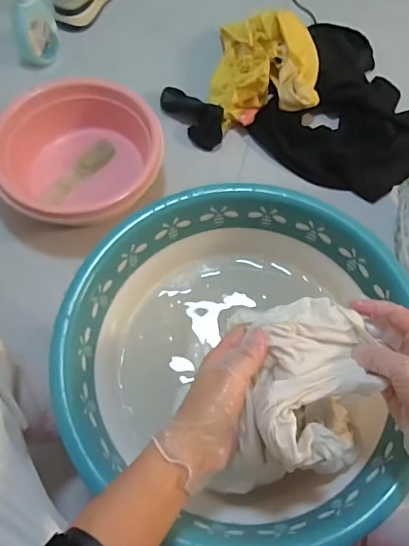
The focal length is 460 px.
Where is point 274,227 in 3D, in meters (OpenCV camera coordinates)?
(0.084, -0.054, 0.549)

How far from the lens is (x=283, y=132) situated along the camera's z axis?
1.016 m

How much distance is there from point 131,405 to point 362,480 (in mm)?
250

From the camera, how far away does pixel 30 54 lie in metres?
1.093

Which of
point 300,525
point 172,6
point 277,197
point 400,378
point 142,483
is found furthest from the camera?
point 172,6

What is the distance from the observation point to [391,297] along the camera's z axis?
488 millimetres

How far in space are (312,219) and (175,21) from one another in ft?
5.898

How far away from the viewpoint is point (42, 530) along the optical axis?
39.4 centimetres

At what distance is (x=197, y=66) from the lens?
2.083 metres

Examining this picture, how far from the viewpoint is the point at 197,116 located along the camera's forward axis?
102.2cm

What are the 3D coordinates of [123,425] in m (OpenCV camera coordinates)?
(-0.086, 0.162, 0.496)

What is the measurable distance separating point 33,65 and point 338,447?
1112mm

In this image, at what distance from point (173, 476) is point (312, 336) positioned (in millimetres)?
159

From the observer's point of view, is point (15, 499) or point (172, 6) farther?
point (172, 6)

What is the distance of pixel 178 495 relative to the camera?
13.14 inches

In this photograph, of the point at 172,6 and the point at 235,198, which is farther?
the point at 172,6

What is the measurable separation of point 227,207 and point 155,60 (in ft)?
5.857

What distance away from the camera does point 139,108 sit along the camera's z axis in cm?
92.4

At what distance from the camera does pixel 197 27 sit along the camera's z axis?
6.599ft

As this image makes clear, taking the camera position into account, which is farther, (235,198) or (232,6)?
(232,6)

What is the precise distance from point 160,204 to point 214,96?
62.0 cm

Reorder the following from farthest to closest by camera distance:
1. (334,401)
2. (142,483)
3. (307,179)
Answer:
(307,179)
(334,401)
(142,483)

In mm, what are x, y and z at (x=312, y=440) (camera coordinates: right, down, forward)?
(90, 139, 380)
